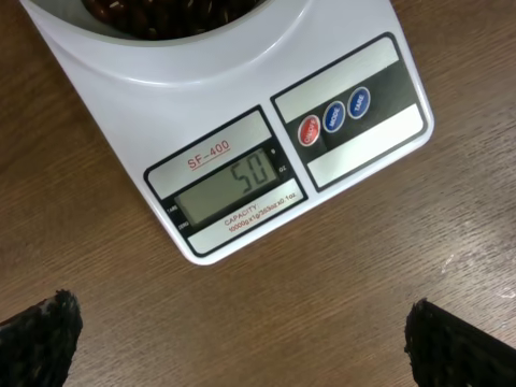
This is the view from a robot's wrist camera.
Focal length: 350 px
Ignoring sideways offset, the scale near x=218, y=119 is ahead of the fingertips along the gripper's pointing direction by 3.9 in.
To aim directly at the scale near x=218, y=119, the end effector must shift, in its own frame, up.
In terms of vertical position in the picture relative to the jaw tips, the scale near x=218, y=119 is further up.
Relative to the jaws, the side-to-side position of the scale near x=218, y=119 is 0.6 in to the left.
